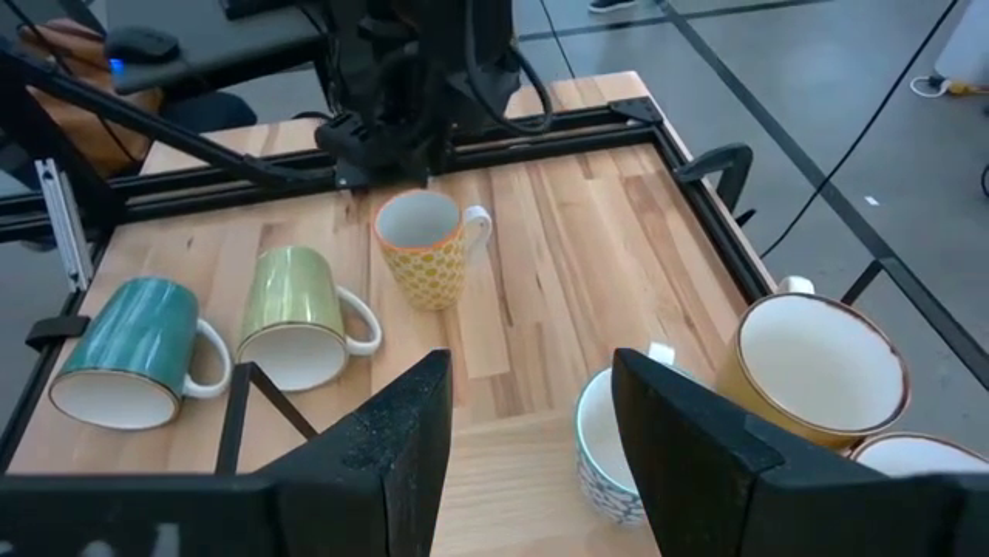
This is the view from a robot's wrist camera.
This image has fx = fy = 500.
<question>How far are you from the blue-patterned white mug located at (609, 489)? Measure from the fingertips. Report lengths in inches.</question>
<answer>roughly 8.6 inches</answer>
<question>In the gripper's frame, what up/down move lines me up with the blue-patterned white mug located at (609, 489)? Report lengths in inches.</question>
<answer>down 6.3 inches</answer>
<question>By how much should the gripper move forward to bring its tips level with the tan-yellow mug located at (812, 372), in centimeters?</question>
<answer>roughly 16.2 centimeters</answer>
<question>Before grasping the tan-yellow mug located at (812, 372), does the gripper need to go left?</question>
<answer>no</answer>
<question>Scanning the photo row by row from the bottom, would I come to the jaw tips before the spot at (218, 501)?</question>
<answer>no</answer>
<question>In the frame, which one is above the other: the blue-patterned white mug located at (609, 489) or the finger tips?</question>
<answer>the finger tips</answer>
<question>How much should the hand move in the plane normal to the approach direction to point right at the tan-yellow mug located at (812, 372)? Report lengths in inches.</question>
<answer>right 7.1 inches, then down 3.9 inches</answer>
